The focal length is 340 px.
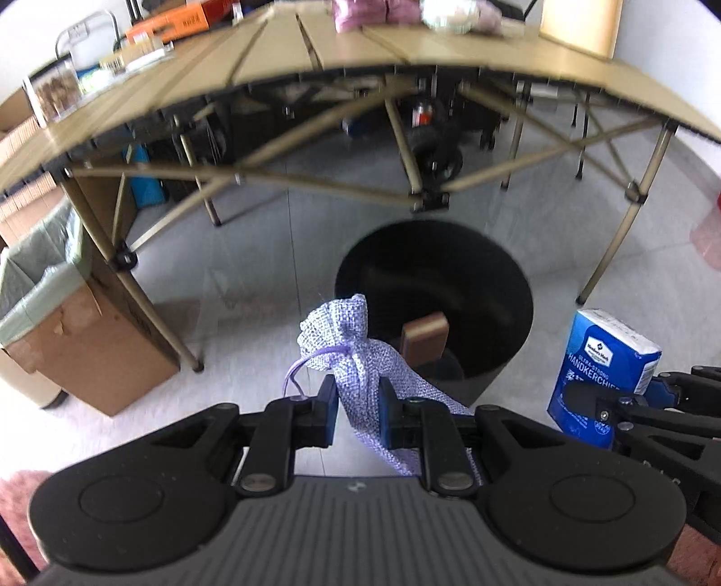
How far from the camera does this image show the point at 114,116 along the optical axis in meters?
0.18

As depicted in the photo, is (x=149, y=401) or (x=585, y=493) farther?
(x=149, y=401)

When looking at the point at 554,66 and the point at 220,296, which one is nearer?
the point at 554,66

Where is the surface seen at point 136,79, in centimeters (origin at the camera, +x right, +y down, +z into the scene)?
(-27.5, -27.4, 27.8)

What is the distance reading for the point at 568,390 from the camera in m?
0.16

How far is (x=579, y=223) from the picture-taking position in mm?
807

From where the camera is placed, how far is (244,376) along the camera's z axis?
0.59 meters

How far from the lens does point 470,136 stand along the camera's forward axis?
3.568 feet

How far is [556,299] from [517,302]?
0.39m

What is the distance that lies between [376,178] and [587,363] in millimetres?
874

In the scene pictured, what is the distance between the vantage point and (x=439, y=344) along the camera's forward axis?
548mm

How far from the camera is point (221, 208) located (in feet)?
2.92

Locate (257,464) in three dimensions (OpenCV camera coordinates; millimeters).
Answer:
(-22, 35, 63)

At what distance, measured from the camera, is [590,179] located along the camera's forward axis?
37.35 inches

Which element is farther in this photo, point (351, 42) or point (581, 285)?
point (581, 285)

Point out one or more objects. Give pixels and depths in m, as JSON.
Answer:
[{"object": "black bin", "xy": [495, 280], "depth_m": 0.403}, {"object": "lilac drawstring pouch", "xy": [360, 360], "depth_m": 0.136}, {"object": "worktop", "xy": [405, 59], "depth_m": 0.181}]

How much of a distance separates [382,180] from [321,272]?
0.38 meters

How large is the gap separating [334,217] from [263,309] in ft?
1.01
